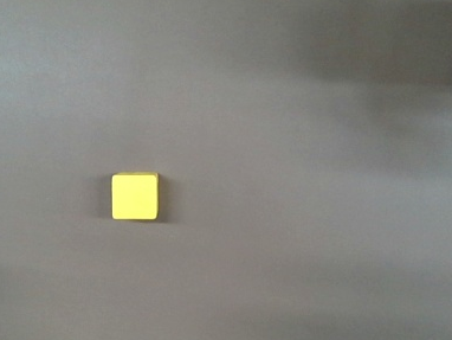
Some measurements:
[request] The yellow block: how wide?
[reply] about 5 centimeters
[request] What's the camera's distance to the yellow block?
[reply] about 51 centimeters
